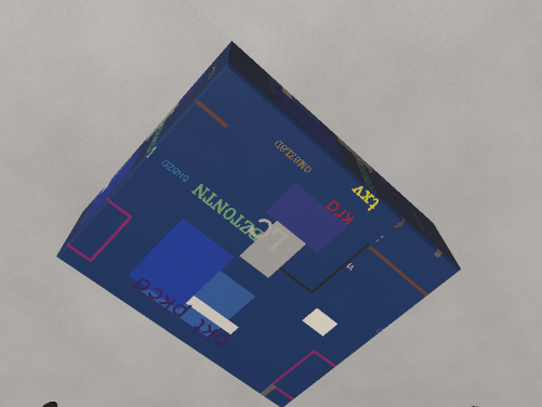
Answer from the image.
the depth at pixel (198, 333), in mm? About 172mm.
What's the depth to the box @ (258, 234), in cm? About 15.6cm.
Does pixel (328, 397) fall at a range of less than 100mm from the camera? Nope.
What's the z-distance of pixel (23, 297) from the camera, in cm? About 20.0cm.
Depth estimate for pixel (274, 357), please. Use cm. About 17.8cm.
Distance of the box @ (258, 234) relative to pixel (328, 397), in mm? About 104mm.
